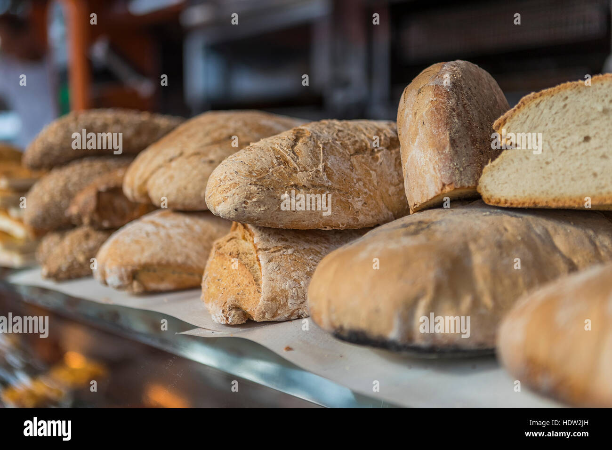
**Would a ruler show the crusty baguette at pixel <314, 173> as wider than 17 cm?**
No.

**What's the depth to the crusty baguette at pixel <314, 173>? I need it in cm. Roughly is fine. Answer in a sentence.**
In this image, the depth of the crusty baguette at pixel <314, 173> is roughly 84 cm.

